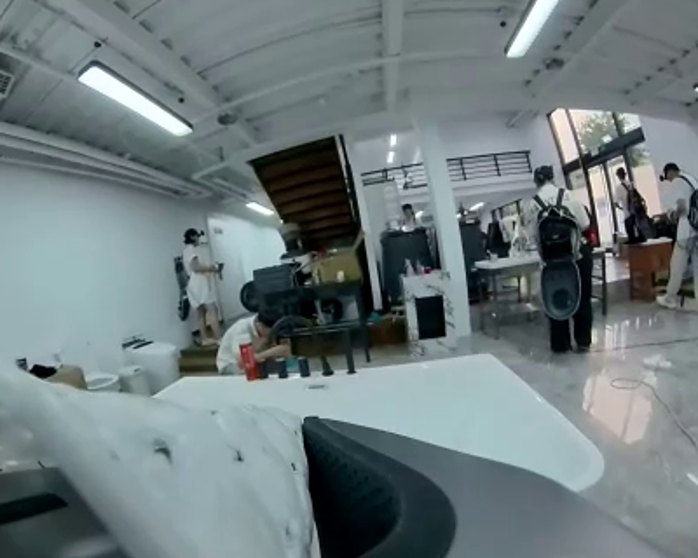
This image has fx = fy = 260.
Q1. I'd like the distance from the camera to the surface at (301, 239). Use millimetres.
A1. ~4219 mm.

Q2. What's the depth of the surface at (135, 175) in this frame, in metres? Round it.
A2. ~2.27 m.

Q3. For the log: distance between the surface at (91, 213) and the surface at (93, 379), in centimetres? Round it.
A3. ~173 cm.

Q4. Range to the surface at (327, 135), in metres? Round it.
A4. ~2.97 m.

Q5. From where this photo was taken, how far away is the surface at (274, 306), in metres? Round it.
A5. ~2.60 m.

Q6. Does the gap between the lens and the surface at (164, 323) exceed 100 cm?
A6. Yes.

